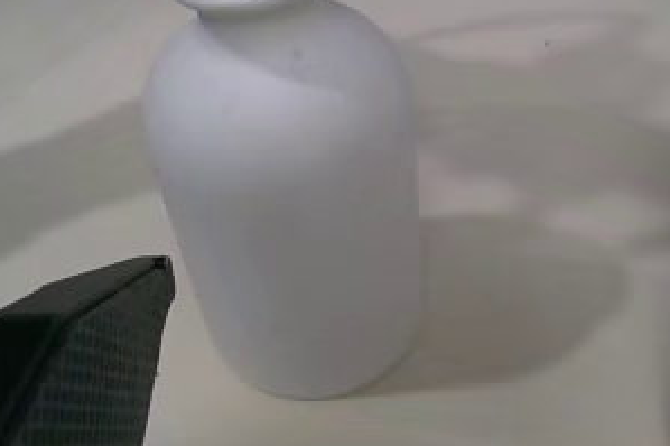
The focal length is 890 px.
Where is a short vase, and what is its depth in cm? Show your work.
Position in the image: (290, 207)
Edges: (158, 175), (415, 136)
Size in pixels = sqrt((415 - 158)^2 + (175 - 136)^2) = 260 px
Physical size ≈ 7.2 cm
Distance = focal length * physical size / size in pixels = 890 * 7.2 / 260 = 24.6 cm
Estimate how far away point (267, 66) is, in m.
0.22
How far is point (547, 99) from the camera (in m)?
0.40
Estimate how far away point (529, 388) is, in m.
0.29
